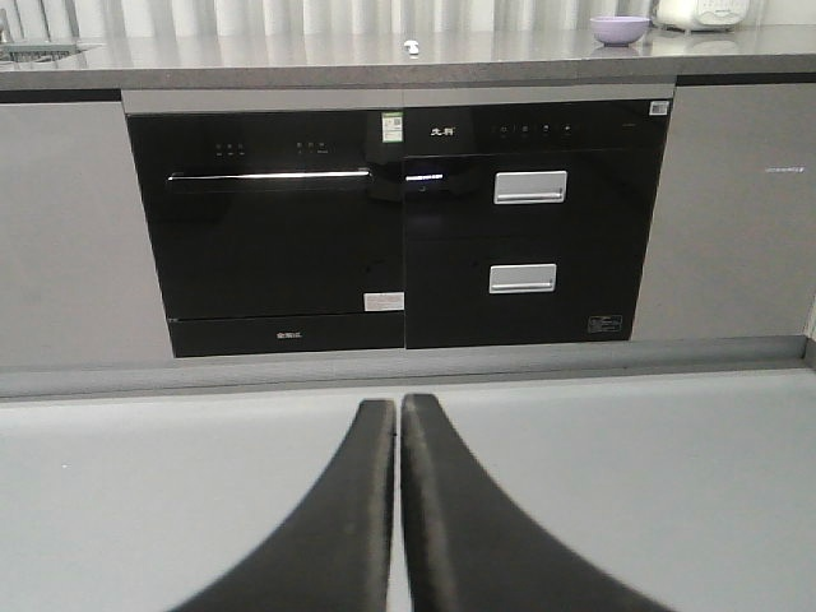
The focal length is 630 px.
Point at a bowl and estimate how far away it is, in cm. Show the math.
Pixel: (613, 31)
Opposite edges: (592, 31), (645, 31)
Size in pixels = 645 - 592 = 53 px
True size ≈ 11.6 cm
Distance from the camera = focal length * true size / size in pixels = 630 * 11.6 / 53 = 137.9 cm
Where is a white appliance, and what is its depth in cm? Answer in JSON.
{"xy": [686, 18], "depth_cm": 170.7}
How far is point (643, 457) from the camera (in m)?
1.415
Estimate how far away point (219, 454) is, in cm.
144.2
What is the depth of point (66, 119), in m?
1.317
